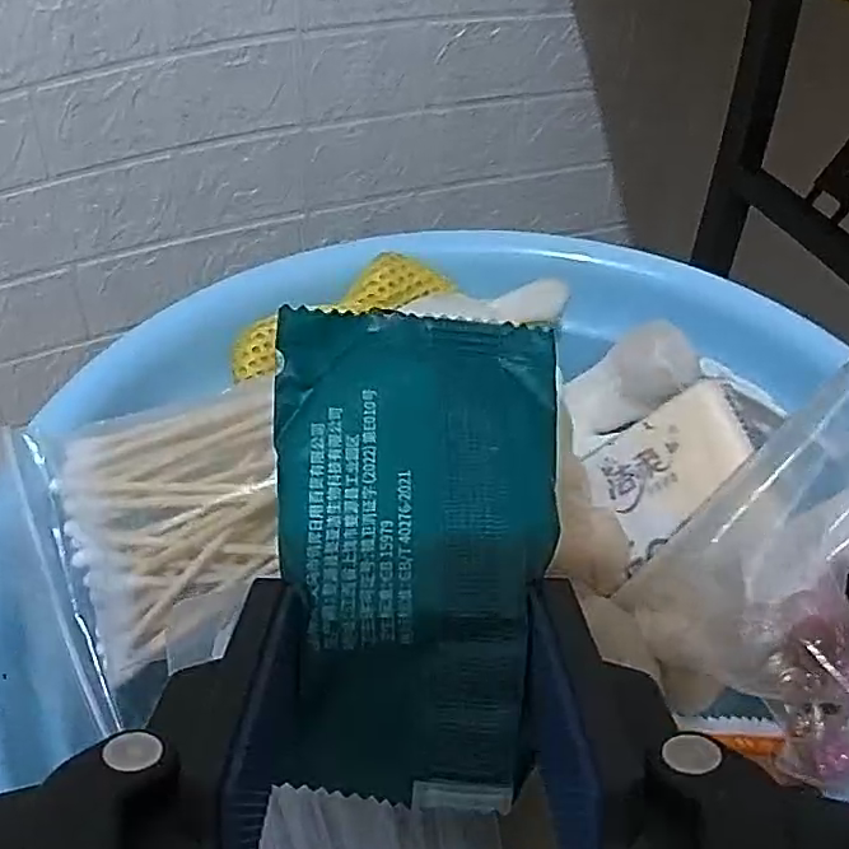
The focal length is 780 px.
1. Looking at the picture, what's the actual width of the dark green packet at (414, 432)?
42 mm
2. Depth estimate for the dark green packet at (414, 432), please.
125 mm
3. How far does the dark green packet at (414, 432) extend at its longest?
80 mm
